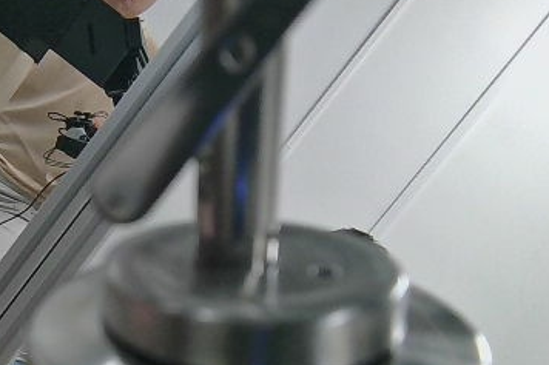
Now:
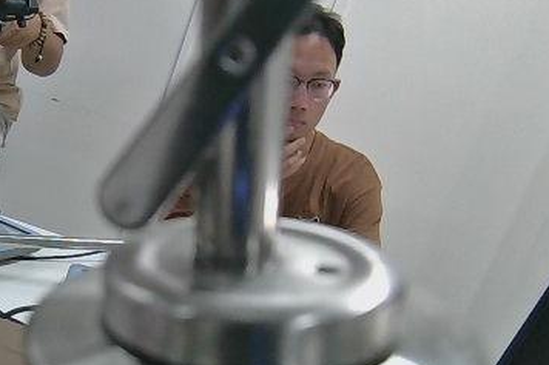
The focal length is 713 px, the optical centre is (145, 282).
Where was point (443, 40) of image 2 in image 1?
[459, 291]
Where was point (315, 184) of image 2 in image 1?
out of view
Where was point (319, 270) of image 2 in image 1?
moved
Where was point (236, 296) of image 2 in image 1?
moved
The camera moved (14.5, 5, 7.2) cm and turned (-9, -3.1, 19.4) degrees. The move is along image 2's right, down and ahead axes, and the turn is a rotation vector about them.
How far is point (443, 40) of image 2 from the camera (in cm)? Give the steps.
Match in image 1: (459, 291)
Lens distortion: small
Corrected for the turn = (459, 291) rotated by (9, 3.1, -19.4) degrees = (478, 62)
Parallax in x = 478 − 443 = 35 px
Pixels from centre = 478 − 145 = 333 px
Depth = (focal length × move right − pixels from centre × move ahead) / parallax = (713 × 14.5 − 333 × 7.2) / 35 = (10338.5 − 2397.6) / 35 = 7940.9 / 35 = 226.9 cm
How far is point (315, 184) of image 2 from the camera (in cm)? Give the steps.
Match in image 1: out of view, so can't triangulate
Depth by eye ≈ 156.6 cm
